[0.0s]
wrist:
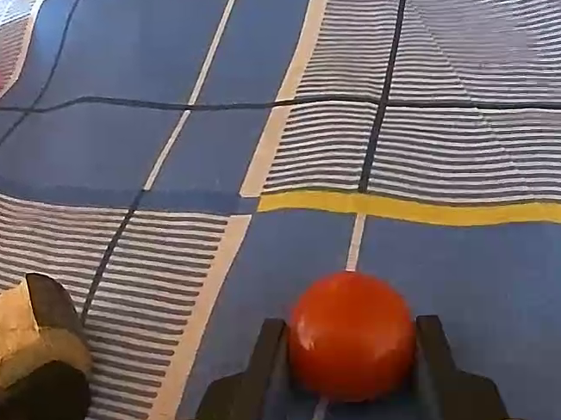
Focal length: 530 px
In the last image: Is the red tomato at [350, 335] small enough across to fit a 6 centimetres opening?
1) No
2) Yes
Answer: 2
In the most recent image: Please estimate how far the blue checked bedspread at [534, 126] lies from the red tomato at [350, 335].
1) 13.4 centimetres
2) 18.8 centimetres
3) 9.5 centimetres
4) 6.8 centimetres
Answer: 3
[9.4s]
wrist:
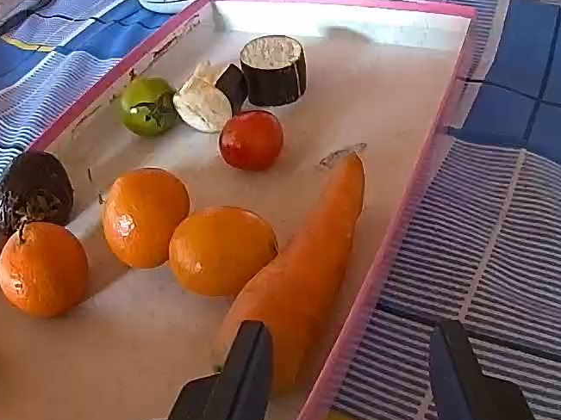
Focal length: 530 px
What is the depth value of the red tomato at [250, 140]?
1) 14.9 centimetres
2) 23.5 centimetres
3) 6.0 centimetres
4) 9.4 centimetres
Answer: 2
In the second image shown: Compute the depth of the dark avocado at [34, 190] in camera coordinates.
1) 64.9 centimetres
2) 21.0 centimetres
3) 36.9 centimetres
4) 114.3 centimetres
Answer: 2
